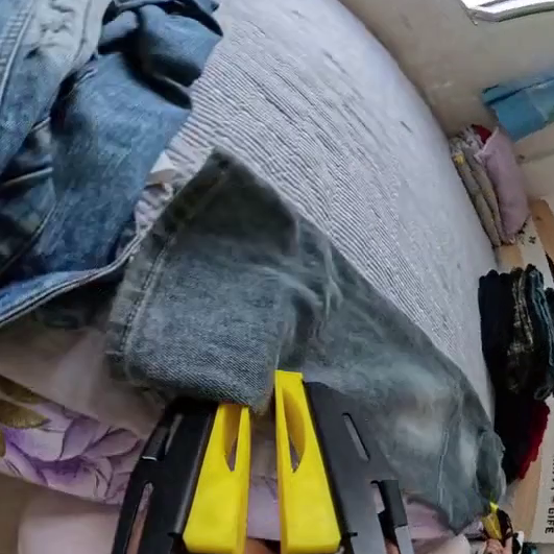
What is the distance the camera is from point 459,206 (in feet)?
4.674

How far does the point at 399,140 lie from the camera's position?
0.882 meters

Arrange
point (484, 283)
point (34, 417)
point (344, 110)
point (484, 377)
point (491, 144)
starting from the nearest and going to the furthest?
point (34, 417) < point (344, 110) < point (484, 377) < point (484, 283) < point (491, 144)

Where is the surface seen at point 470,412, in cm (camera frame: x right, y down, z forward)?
(52.3, 32.3, 62.1)

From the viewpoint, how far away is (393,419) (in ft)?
1.116

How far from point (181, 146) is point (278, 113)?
0.719 ft

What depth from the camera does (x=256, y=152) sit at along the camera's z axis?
1.154 feet

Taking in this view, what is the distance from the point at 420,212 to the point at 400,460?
2.207 ft

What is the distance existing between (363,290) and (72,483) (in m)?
0.348

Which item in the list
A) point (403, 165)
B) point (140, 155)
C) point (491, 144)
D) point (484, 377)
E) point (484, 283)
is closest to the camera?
point (140, 155)

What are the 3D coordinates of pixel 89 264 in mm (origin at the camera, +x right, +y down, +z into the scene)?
(-119, -15, 169)

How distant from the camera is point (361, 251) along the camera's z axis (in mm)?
449

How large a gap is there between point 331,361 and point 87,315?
0.225 meters

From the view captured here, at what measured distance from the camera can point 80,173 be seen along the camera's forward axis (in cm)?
18.1

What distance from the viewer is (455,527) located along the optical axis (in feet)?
1.591

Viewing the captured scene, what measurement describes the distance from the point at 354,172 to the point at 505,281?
3.949ft

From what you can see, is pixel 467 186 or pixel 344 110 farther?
pixel 467 186

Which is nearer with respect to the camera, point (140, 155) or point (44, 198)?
point (44, 198)

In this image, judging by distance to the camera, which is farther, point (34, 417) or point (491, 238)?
point (491, 238)

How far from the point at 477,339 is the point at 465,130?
2.034 m

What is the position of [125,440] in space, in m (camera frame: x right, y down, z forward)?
(-0.115, 0.115, 0.176)

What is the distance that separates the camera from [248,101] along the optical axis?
38.7cm

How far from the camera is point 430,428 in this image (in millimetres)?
419
